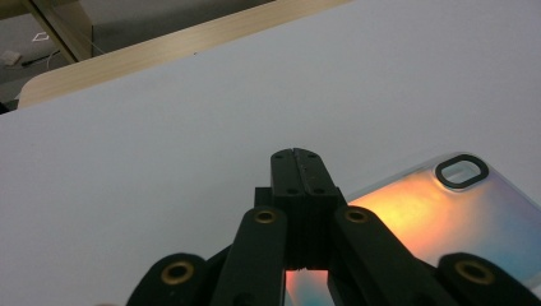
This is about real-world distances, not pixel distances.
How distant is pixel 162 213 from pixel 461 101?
0.785ft

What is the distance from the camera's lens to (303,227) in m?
0.076

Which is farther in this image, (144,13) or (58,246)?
(144,13)

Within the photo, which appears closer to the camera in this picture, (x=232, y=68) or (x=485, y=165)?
(x=485, y=165)

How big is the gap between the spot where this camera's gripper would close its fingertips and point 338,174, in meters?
0.083

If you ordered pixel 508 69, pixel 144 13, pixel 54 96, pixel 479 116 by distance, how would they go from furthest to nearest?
pixel 144 13
pixel 54 96
pixel 508 69
pixel 479 116

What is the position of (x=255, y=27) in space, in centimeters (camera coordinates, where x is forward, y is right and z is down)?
(34.0, -1.8, -15.5)

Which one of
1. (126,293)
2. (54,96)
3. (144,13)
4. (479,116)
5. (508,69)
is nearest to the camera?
(126,293)

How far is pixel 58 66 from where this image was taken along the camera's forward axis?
1.452 m

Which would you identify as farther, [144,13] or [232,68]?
[144,13]

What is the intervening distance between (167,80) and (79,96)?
84mm

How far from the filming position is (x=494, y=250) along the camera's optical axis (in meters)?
0.151

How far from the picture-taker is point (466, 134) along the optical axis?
0.199 m

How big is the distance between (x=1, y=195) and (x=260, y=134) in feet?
0.626

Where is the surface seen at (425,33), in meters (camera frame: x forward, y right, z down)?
(0.276, 0.156, -0.120)

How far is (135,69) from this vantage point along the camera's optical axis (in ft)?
1.012

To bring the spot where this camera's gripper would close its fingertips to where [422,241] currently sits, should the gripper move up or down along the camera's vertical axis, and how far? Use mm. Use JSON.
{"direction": "down", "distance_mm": 43}

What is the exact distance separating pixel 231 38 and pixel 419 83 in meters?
0.210

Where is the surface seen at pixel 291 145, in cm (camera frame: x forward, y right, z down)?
(20.6, 1.5, -0.5)

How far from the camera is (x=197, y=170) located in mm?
199

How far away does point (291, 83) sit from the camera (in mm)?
248

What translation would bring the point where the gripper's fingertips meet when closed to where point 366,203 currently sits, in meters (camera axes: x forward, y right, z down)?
(0.060, 0.051, 0.024)

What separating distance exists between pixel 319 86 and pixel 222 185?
0.404 feet

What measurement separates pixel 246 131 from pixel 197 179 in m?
0.053

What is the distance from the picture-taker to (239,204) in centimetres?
18.0

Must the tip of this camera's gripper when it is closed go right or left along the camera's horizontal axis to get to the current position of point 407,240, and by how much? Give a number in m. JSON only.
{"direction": "right", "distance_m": 0.069}

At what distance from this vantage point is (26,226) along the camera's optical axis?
7.13 inches
